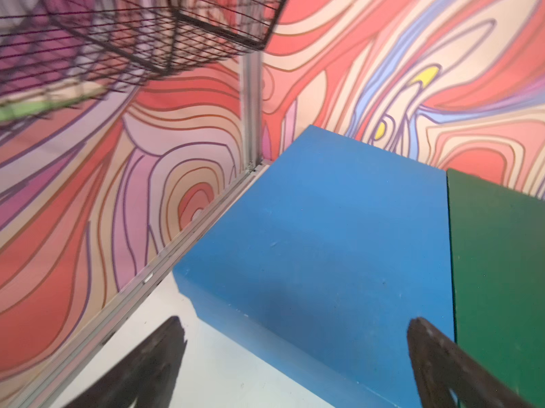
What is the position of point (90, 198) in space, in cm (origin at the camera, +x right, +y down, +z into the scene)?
(-21.0, -0.6, 28.7)

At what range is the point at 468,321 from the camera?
0.20 meters

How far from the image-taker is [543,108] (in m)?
0.29

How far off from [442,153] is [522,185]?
0.14 meters

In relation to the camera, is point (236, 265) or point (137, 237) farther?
point (137, 237)

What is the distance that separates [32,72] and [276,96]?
365 mm

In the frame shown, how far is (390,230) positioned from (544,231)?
0.24 meters

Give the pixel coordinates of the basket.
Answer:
(105, 46)

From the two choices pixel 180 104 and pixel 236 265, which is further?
pixel 180 104

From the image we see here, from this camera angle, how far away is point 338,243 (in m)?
0.25

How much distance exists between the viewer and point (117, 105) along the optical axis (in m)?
0.28

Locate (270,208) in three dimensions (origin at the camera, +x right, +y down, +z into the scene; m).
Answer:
(-0.001, 0.005, 0.278)

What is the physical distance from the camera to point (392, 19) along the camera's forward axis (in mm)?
326

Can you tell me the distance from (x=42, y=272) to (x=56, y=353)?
116 mm

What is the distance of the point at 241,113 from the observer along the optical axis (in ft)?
1.59

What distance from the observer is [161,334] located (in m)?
0.09

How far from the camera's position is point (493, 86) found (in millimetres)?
309

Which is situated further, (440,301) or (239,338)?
(239,338)
